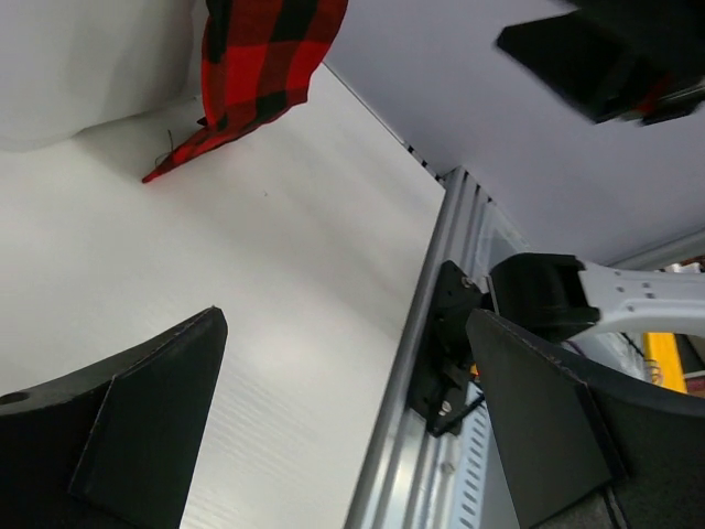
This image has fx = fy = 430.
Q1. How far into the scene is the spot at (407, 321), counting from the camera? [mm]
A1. 458 millimeters

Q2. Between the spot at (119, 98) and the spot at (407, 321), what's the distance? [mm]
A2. 323 millimeters

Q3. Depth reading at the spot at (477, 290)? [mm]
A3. 530 millimeters

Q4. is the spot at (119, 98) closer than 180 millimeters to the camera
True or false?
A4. false

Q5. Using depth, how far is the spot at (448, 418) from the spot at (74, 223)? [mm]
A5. 349 millimeters

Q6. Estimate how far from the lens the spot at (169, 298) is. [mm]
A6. 296 millimeters

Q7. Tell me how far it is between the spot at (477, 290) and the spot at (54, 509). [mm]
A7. 504 millimeters

